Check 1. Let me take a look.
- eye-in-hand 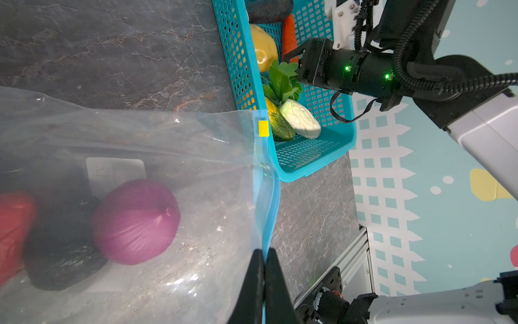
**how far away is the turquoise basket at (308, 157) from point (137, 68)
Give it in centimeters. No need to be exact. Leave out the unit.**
28

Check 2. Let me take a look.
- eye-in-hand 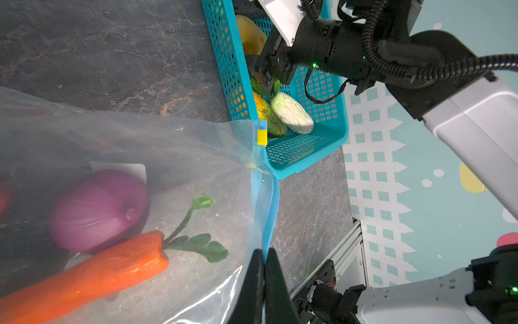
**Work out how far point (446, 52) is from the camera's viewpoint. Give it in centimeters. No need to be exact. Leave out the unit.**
16

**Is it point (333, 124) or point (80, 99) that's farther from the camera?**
point (333, 124)

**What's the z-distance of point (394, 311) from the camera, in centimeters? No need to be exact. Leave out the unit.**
29

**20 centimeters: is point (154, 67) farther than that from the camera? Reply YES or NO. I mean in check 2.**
YES

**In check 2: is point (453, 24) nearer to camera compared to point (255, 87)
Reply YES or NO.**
NO

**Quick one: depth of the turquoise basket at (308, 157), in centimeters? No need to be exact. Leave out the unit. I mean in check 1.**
32

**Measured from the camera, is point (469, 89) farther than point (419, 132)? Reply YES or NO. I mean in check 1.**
NO

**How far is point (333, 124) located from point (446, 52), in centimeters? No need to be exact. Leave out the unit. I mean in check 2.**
25

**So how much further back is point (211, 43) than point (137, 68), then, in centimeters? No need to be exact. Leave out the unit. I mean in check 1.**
7

